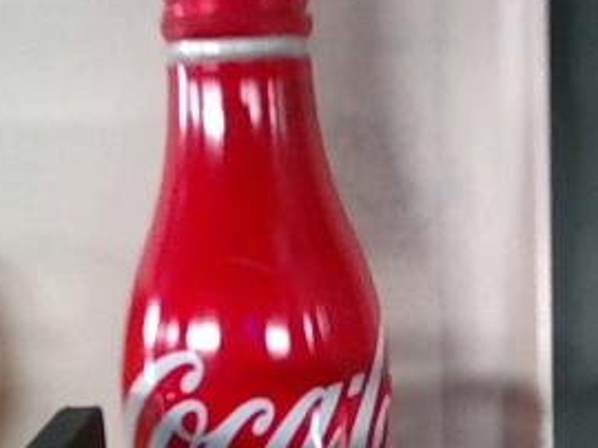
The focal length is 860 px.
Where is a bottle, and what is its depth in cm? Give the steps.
Position in the image: (260, 375)
Edge pixels: (132, 304), (377, 300)
Size in the image = sqrt((377 - 132)^2 + (304 - 300)^2) = 245 px
Physical size: about 4.4 cm
Distance from the camera = focal length * physical size / size in the image = 860 * 4.4 / 245 = 15.4 cm
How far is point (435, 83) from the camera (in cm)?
19.5
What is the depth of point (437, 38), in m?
0.194
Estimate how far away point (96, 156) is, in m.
0.200
